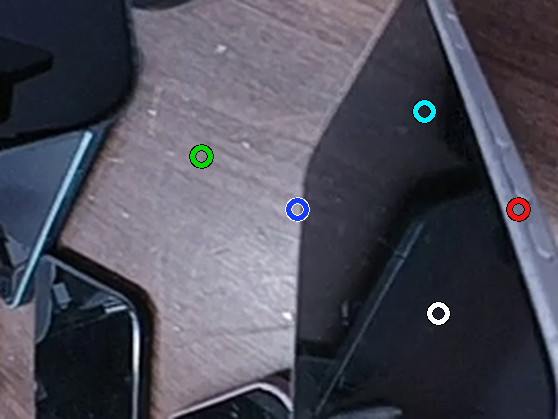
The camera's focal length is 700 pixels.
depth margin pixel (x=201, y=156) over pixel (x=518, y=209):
15 centimeters
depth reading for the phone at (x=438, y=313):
10 centimeters
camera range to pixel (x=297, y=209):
22 centimeters
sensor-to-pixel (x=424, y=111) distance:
13 centimeters
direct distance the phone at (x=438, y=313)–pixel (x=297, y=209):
12 centimeters
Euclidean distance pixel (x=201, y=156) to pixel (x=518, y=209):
17 centimeters
